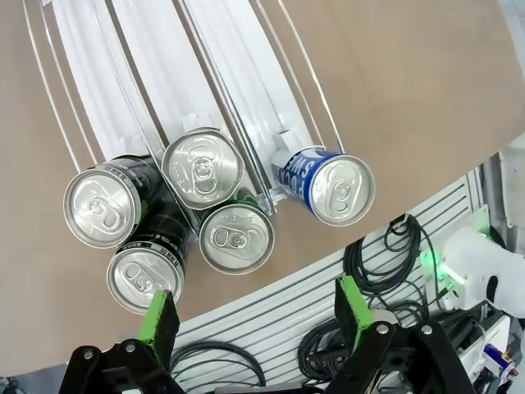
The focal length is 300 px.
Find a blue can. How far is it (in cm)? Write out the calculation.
Pixel: (333, 186)
Endpoints: (308, 209), (336, 152)
Size in pixels = sqrt((336 - 308)^2 + (209 - 152)^2) = 64 px
True size: about 4.4 cm
Depth = focal length * true size / size in pixels = 300 * 4.4 / 64 = 20.6 cm
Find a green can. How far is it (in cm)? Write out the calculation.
Pixel: (237, 239)
Endpoints: (199, 238), (273, 238)
Size in pixels = 273 - 199 = 74 px
True size: about 5.0 cm
Depth = focal length * true size / size in pixels = 300 * 5.0 / 74 = 20.3 cm
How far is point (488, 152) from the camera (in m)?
0.389
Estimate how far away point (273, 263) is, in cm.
36.2
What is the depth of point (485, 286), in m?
0.448
